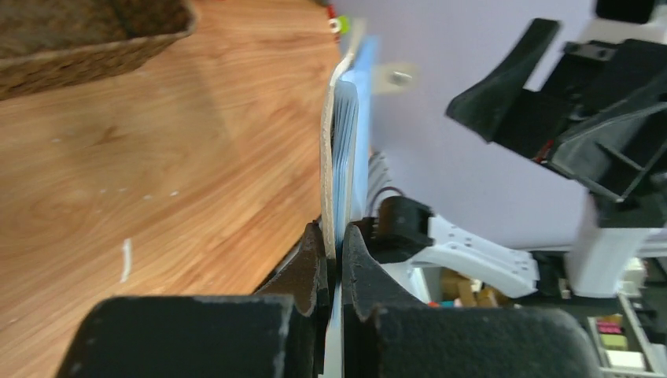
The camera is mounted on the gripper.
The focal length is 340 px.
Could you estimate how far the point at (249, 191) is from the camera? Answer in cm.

~39.9cm.

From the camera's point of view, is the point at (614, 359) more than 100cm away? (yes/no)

Yes.

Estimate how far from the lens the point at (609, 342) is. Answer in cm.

~350.7cm.

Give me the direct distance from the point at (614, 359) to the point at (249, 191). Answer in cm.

~442.5cm.

